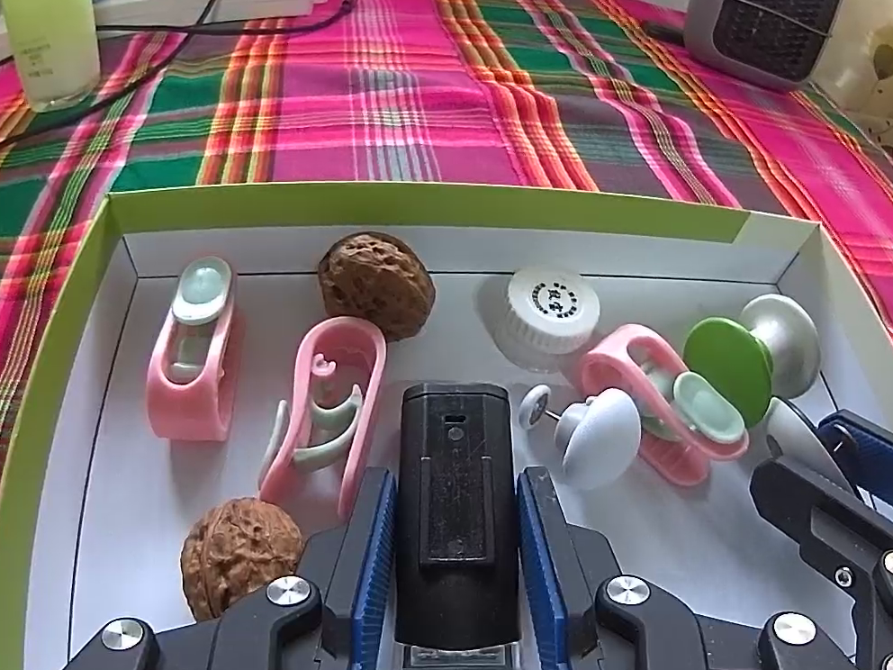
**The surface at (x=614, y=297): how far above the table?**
Approx. 0.0 centimetres

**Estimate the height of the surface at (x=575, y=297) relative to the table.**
Approx. 1.9 centimetres

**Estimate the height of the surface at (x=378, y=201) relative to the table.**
Approx. 2.9 centimetres

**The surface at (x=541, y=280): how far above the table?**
Approx. 1.9 centimetres

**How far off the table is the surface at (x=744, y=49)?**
Approx. 2.7 centimetres

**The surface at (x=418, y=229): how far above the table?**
Approx. 2.0 centimetres

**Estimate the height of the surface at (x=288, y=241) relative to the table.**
Approx. 1.6 centimetres

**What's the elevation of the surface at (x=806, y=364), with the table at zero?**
Approx. 2.6 centimetres

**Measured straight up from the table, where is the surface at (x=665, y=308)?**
Approx. 0.0 centimetres

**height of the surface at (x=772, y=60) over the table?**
Approx. 2.6 centimetres

